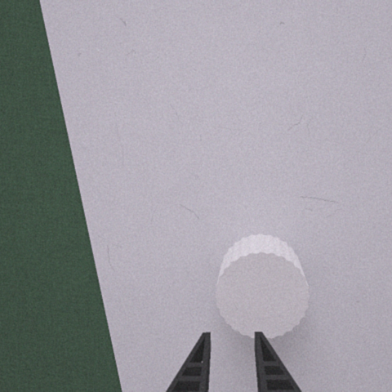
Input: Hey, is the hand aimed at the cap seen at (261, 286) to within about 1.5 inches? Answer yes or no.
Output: Yes
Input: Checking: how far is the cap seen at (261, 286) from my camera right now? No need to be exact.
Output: 7 inches
